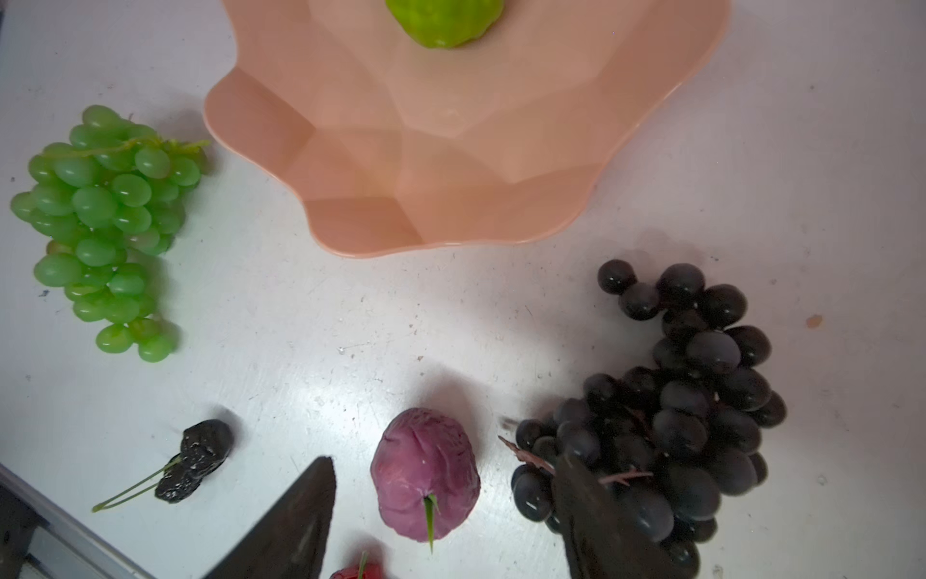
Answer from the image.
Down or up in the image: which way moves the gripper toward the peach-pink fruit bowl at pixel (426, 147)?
Up
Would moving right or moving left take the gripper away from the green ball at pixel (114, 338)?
Right
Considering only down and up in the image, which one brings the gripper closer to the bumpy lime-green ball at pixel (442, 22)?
Up
